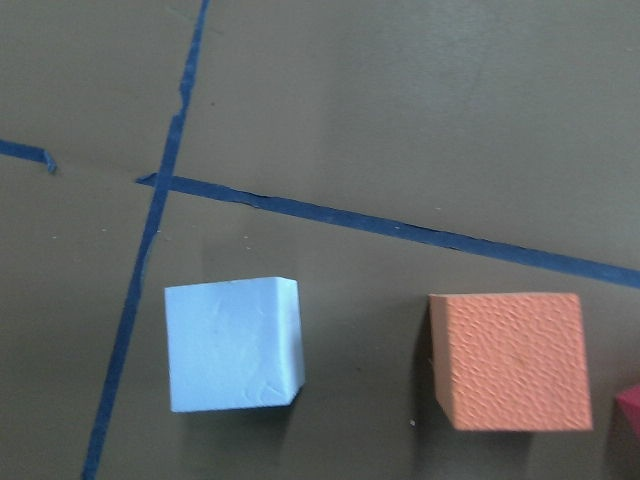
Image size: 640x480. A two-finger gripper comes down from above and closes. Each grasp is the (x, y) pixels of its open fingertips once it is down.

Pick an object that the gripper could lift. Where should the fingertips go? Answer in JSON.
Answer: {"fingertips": [[486, 272], [515, 434]]}

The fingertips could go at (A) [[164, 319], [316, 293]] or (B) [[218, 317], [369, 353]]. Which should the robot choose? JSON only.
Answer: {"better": "A", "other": "finger_hits_object"}

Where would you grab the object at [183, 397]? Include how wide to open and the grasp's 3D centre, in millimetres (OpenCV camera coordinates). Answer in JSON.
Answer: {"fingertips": [[246, 259], [257, 416]], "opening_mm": 86, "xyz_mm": [-38, 55, 257]}

